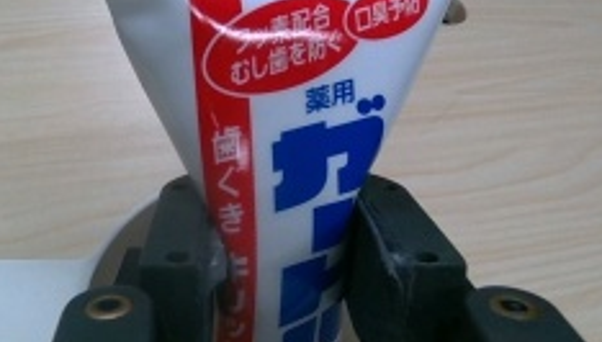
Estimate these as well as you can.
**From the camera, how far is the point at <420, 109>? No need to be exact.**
roughly 32cm

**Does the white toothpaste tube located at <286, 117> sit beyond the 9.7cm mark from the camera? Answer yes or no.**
no

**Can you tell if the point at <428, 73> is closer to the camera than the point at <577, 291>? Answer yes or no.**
no

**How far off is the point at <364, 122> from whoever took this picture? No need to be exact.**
roughly 8cm

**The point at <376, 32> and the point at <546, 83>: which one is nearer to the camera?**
the point at <376, 32>

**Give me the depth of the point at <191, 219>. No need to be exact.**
roughly 8cm

